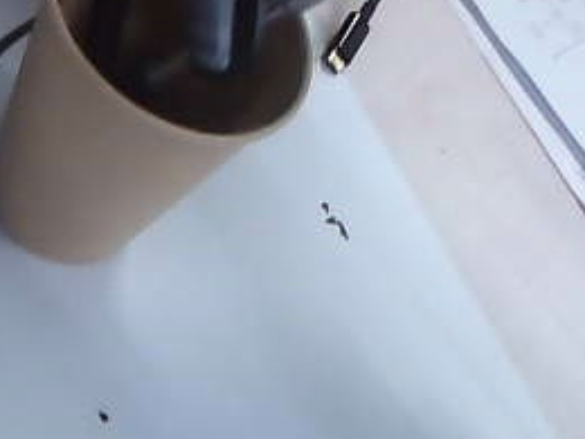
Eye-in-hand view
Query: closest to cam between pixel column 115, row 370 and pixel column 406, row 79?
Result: pixel column 115, row 370
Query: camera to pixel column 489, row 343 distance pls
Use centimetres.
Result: about 40.3 cm
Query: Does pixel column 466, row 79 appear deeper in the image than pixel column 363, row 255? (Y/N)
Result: Y
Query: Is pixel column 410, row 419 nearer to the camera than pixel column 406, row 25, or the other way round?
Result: pixel column 410, row 419
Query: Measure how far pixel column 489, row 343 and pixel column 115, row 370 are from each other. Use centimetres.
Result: about 15.9 cm
